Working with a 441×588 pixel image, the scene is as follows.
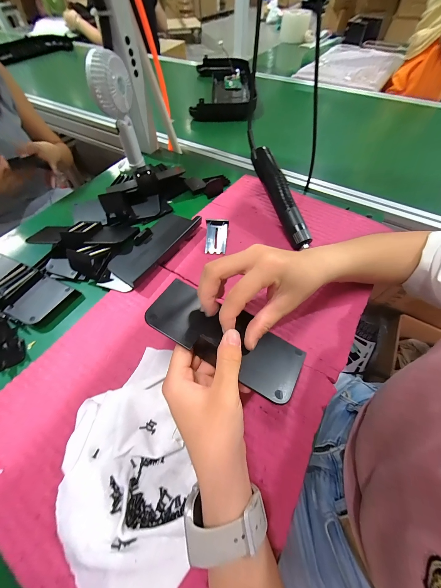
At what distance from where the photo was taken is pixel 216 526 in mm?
154

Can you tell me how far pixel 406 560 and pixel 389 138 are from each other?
1319mm

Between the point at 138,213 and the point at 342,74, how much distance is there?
3.169 feet

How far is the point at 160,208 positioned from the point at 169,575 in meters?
0.480

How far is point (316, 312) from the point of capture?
31.5cm

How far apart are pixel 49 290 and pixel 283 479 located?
1.229 ft

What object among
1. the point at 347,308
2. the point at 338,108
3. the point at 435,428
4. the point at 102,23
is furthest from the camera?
the point at 338,108

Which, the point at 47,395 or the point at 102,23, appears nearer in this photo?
the point at 47,395

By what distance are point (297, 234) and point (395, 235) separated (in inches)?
5.35

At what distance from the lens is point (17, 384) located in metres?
0.266

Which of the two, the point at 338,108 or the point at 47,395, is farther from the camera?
the point at 338,108

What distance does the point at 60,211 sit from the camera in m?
0.455

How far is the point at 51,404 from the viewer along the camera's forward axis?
0.254 m

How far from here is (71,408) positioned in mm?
250

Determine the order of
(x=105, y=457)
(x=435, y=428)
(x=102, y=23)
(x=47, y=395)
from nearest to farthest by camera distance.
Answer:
(x=435, y=428)
(x=105, y=457)
(x=47, y=395)
(x=102, y=23)

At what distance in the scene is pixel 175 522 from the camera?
19.3cm

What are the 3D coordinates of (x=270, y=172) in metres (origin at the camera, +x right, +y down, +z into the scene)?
(0.087, -0.213, 0.393)

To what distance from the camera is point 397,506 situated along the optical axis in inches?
7.85

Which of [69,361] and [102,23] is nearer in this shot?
[69,361]

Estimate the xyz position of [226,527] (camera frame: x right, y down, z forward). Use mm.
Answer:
(4, 158, 153)

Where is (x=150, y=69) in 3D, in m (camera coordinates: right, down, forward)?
(-0.144, -0.462, 0.466)

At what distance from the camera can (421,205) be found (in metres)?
1.289

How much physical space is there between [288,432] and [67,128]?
3.429 ft
